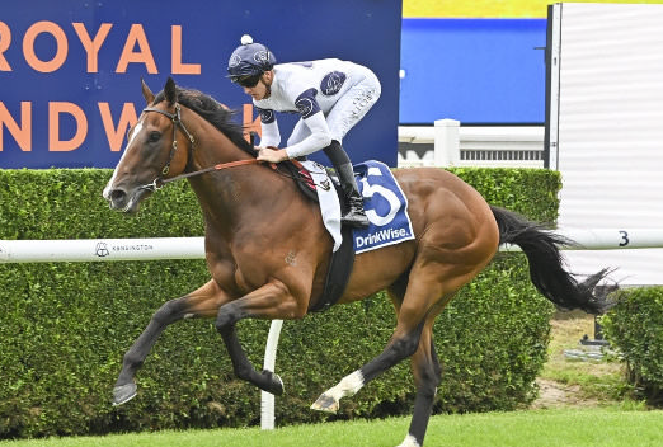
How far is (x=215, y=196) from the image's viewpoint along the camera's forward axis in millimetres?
11678

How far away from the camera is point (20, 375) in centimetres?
1369

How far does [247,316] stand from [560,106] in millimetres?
9287

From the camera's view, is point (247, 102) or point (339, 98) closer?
point (339, 98)

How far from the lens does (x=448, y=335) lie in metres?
15.5

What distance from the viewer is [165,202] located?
46.9 feet

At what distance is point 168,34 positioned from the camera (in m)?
15.4

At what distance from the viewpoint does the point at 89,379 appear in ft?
45.9

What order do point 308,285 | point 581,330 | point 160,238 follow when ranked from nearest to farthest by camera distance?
point 308,285 → point 160,238 → point 581,330

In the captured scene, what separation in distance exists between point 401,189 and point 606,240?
255cm

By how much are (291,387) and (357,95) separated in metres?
2.75

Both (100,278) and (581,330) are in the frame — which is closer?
(100,278)

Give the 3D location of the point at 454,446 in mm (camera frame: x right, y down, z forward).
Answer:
(571, 1039, 12592)

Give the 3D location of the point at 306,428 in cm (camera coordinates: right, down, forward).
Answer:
(-13, 106, 1392)

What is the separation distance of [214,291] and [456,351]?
3.91 m

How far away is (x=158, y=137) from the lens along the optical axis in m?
11.4

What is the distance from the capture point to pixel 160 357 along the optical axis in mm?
14297

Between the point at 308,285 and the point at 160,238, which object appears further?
the point at 160,238

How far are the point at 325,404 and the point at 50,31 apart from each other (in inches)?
161

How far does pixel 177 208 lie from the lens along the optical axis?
14.3 meters

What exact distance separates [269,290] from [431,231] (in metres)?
1.37

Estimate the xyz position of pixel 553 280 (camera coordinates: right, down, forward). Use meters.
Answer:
(1.14, 0.29, 13.92)

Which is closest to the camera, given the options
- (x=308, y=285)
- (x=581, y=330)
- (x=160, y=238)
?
(x=308, y=285)
